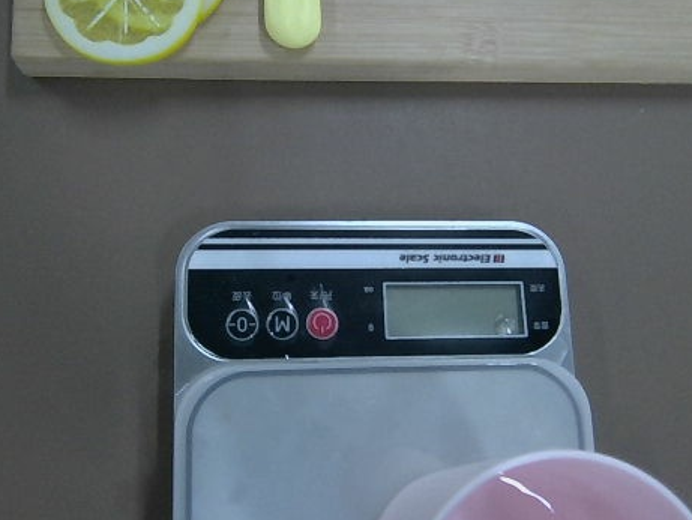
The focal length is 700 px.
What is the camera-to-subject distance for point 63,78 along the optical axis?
0.280 meters

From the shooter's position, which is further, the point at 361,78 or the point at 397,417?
the point at 361,78

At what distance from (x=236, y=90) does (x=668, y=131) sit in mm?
190

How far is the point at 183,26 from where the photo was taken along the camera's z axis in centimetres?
26.4

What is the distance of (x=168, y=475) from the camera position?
0.838 ft

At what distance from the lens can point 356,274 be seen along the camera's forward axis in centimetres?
25.8

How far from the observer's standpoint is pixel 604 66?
0.300m

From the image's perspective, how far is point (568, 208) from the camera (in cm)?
30.0

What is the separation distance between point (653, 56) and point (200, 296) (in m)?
0.215

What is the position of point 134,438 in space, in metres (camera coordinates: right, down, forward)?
(-0.079, 0.066, 0.256)

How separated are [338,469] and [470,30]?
0.183 m

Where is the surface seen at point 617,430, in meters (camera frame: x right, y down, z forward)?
(0.109, 0.069, 0.282)

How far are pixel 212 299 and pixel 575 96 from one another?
7.18 inches

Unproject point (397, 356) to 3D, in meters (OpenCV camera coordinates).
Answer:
(0.018, 0.035, 0.250)

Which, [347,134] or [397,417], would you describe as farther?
[347,134]

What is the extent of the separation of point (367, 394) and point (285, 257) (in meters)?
0.058

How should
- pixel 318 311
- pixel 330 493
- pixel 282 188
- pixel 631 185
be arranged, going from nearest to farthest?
pixel 330 493 → pixel 318 311 → pixel 282 188 → pixel 631 185

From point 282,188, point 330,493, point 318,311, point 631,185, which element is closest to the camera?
point 330,493

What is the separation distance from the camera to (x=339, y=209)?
0.937 feet

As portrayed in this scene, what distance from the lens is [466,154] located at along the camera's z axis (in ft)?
0.979

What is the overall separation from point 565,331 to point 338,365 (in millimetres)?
90

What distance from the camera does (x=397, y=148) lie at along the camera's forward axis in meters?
0.295

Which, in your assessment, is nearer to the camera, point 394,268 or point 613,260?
point 394,268
